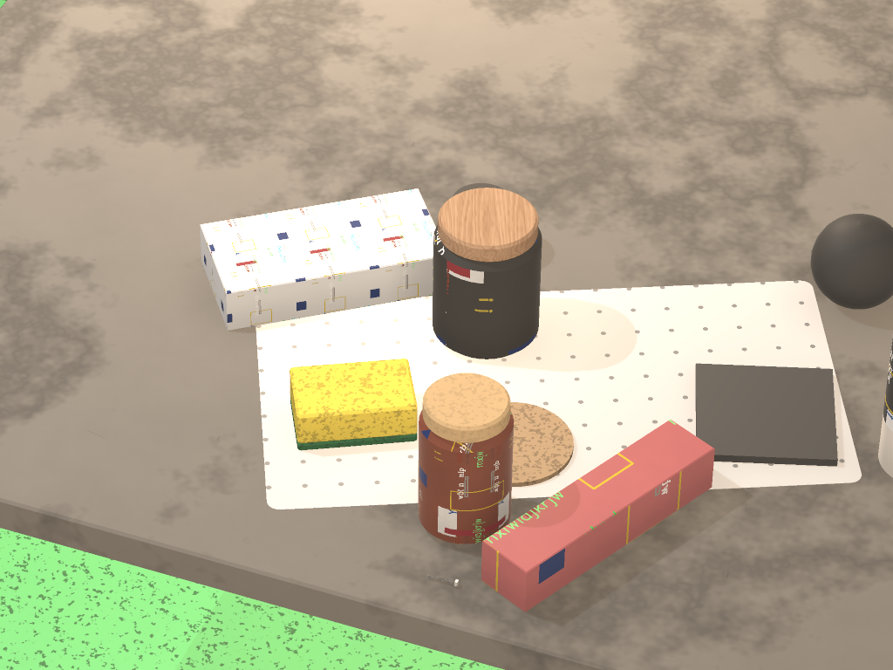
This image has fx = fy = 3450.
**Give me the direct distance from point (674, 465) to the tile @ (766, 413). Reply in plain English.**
The distance is about 0.4 ft.

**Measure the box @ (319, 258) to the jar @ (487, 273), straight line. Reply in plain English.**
~0.5 ft

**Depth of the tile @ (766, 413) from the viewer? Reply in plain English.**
About 8.2 ft from the camera.

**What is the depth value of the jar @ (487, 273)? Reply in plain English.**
The jar @ (487, 273) sits about 8.2 ft away.

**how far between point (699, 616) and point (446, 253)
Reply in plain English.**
roughly 1.1 ft

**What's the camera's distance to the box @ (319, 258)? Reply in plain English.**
Around 8.5 ft.

